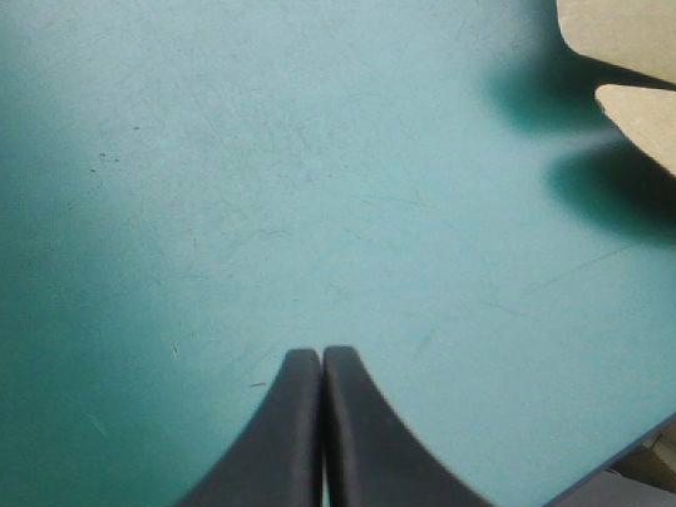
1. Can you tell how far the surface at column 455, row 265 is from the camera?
38.3 cm.
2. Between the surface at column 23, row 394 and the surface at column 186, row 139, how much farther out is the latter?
Approximately 7.6 cm.
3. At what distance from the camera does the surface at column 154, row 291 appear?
About 36.1 cm.
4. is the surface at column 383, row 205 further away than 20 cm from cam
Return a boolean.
True
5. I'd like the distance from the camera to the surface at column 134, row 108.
Close to 41.5 cm.
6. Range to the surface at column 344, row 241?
About 38.4 cm from the camera.
